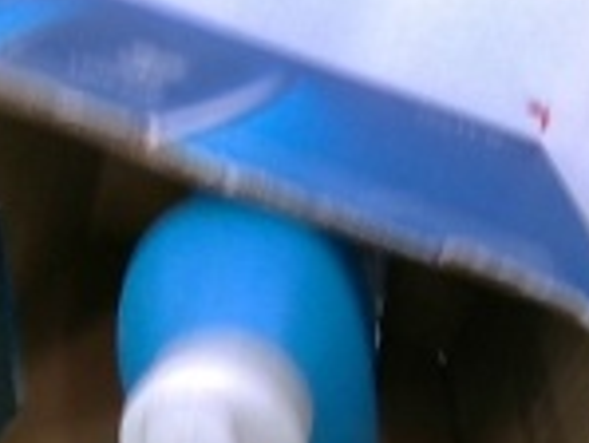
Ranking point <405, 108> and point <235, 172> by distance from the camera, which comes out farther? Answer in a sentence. I'd go with point <405, 108>.
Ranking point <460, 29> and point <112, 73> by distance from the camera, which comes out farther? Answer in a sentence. I'd go with point <460, 29>.
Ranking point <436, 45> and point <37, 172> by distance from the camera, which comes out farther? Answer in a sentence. I'd go with point <436, 45>.
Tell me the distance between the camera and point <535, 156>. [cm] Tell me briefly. Maybe 29.1 cm.
